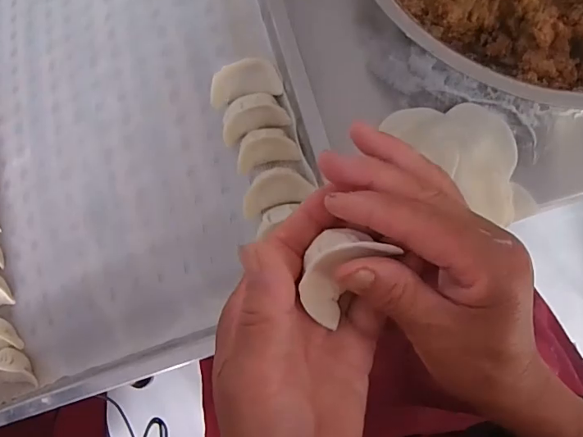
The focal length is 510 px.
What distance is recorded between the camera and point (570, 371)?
40.4cm

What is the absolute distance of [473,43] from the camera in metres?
0.387

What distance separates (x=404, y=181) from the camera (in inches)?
8.92

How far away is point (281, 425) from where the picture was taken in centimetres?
18.9

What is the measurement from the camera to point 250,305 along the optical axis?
0.637 feet

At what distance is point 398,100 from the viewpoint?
39.5cm

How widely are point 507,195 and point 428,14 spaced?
0.524 feet

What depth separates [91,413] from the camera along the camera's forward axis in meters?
0.644

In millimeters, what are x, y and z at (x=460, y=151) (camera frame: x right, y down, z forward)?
(126, -53, 368)

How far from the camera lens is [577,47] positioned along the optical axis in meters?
0.360

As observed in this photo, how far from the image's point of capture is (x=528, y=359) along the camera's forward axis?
213 mm

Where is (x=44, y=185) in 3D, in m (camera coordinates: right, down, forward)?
(-0.233, -0.037, 0.436)

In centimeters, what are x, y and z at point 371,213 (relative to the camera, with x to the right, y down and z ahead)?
(3.4, -0.2, 21.5)
